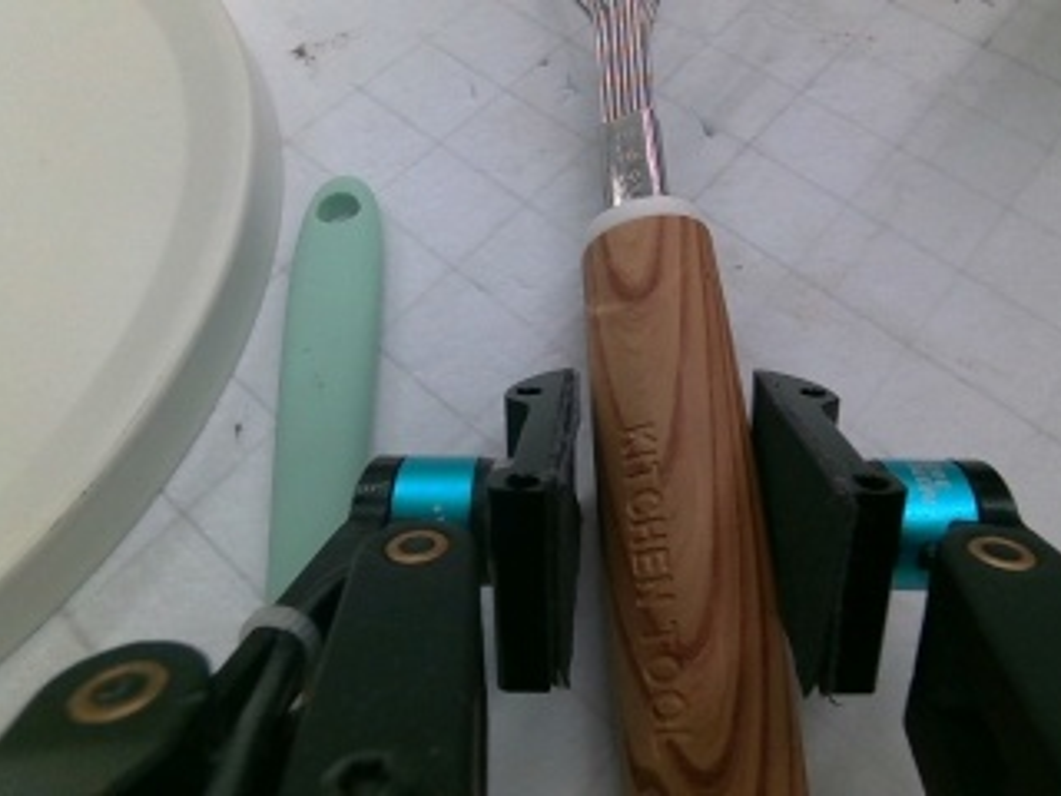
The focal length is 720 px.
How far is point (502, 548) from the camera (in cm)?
7.0
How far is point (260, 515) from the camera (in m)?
0.11
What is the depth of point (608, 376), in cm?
9.2
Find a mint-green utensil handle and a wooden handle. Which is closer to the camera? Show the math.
Mint-green utensil handle: at (336, 270), depth ≈ 12.3 cm
Wooden handle: at (707, 701), depth ≈ 7.3 cm
Depths: 7.3 < 12.3
Closer: wooden handle
